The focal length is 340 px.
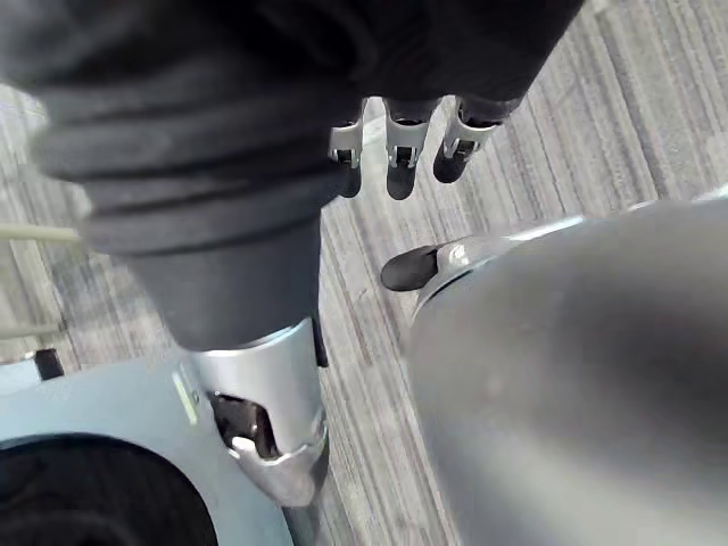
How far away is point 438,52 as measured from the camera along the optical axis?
62mm

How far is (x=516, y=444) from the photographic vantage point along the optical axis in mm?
66

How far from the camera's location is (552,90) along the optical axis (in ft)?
1.812

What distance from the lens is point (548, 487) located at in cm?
5.9

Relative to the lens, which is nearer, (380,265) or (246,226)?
(246,226)

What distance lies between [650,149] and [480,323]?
2.115ft

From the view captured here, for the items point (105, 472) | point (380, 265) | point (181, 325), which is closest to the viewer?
point (181, 325)

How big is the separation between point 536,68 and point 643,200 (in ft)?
2.017

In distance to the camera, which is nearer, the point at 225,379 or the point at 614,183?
the point at 225,379

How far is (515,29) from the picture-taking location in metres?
0.061

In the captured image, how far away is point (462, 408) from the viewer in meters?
0.080

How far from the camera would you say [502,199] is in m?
0.570

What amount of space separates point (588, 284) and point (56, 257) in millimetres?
1088

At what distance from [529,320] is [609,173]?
0.613 m

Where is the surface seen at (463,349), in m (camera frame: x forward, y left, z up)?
(0.087, -0.028, -0.016)

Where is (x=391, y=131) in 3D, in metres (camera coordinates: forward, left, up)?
(0.142, -0.015, 0.064)

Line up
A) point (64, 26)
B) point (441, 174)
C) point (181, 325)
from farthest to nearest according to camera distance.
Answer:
point (441, 174), point (181, 325), point (64, 26)

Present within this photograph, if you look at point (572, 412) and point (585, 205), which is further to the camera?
point (585, 205)

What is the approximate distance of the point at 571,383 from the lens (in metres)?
0.062

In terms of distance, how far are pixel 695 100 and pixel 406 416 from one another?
2.250 ft

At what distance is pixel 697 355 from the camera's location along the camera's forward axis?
1.99 inches

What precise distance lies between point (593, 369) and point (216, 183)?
68 mm

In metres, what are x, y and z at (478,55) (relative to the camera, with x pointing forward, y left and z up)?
(0.065, -0.023, 0.044)
